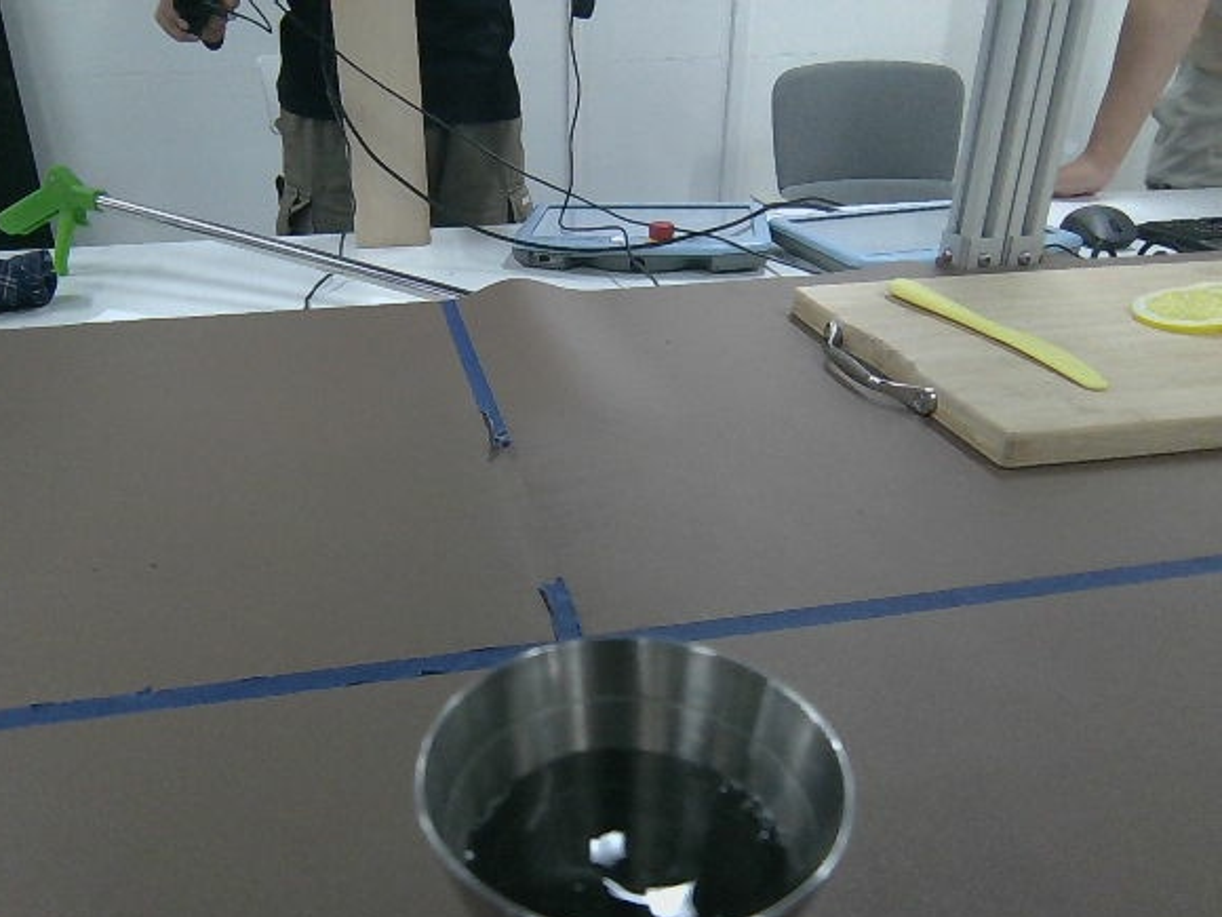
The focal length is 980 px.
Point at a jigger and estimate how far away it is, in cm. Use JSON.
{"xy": [696, 736], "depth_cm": 20.9}
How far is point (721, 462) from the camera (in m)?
0.444
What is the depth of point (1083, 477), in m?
0.427
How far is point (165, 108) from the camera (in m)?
2.287
